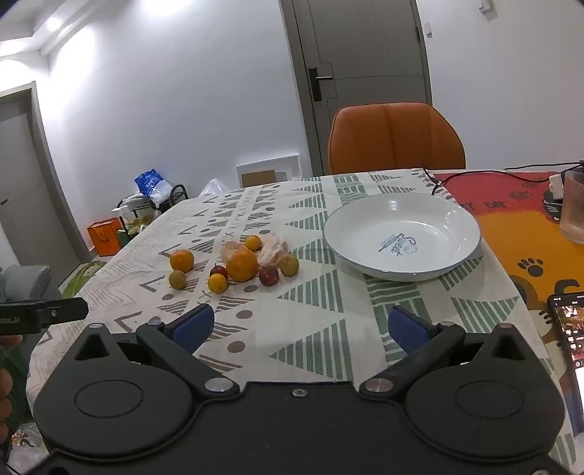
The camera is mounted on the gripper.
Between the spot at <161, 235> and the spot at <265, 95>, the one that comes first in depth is the spot at <161, 235>.
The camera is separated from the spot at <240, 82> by 1582 mm.
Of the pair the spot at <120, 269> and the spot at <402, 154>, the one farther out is the spot at <402, 154>.
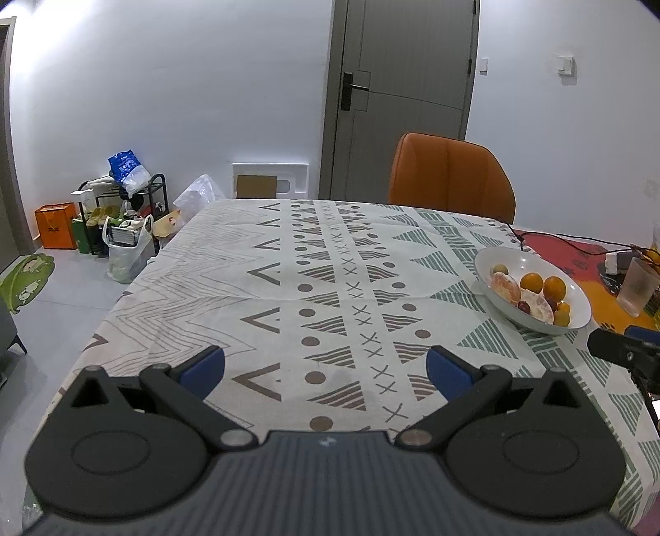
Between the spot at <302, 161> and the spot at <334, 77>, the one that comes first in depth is the spot at <334, 77>.
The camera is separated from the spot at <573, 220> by 881 mm.
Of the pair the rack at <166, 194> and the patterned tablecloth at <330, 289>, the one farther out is the rack.
